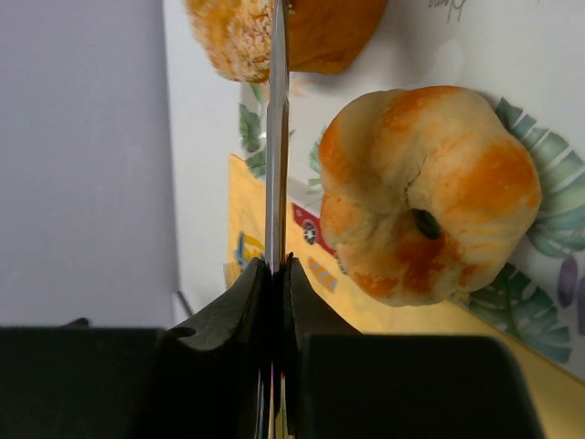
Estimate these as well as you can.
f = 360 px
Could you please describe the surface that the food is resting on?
It is a white and yellow surface printed with colourful pictures, including green leaves.
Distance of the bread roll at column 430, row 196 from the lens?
In this image, the depth of the bread roll at column 430, row 196 is roughly 15.3 centimeters.
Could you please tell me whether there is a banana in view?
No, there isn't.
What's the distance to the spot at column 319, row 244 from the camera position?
The distance between the camera and the spot at column 319, row 244 comes out to 30.0 centimeters.
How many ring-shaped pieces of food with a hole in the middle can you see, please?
There is one ring-shaped piece of food with a visible hole.
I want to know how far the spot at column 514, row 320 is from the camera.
The camera is separated from the spot at column 514, row 320 by 16.3 centimeters.
